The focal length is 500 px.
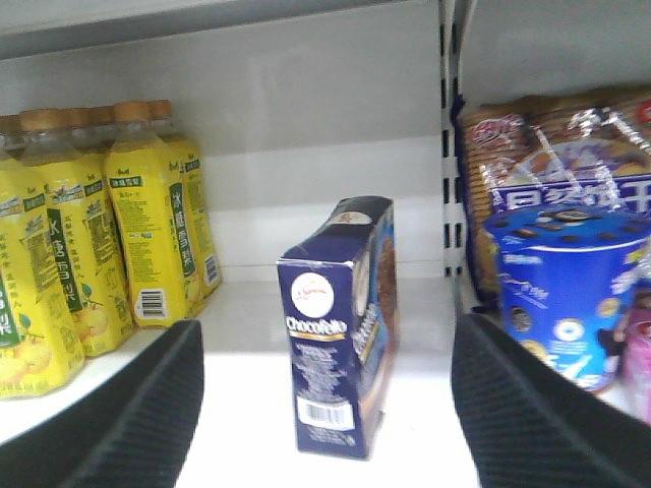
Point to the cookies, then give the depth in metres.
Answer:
(341, 325), 0.260 metres

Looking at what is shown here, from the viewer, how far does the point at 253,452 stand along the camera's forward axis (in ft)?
0.991

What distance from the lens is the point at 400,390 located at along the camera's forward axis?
349 millimetres

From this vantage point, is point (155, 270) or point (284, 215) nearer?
point (155, 270)

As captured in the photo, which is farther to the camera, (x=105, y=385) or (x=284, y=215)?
(x=284, y=215)

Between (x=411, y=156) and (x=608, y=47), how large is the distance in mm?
196

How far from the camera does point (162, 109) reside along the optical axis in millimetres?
514

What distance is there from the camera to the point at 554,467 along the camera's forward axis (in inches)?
2.81

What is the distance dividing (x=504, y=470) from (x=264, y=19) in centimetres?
48.4

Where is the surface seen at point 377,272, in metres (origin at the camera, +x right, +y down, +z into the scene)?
(0.034, 0.030, 0.330)

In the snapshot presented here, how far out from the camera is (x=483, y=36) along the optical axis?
46.6 cm

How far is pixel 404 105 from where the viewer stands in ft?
1.666

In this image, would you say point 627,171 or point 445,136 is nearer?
point 627,171

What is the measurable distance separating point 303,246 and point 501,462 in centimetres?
19.9

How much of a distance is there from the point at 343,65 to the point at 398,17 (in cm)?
6.8

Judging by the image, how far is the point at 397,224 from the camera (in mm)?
547

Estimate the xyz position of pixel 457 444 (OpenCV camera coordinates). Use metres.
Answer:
(0.075, 0.125, 0.292)

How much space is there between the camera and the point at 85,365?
1.406 ft

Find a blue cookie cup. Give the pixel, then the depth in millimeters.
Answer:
(565,295), 294 millimeters
